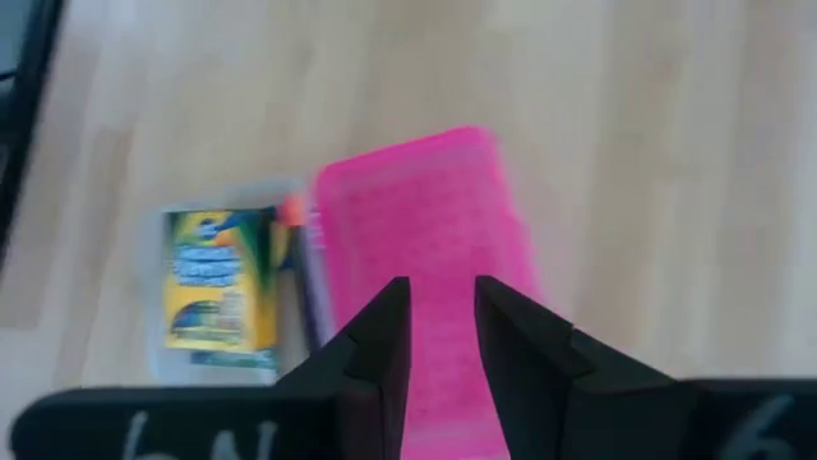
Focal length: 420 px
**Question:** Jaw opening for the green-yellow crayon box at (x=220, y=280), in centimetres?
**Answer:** 7.3 centimetres

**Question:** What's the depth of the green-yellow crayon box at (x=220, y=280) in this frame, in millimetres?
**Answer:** 279 millimetres

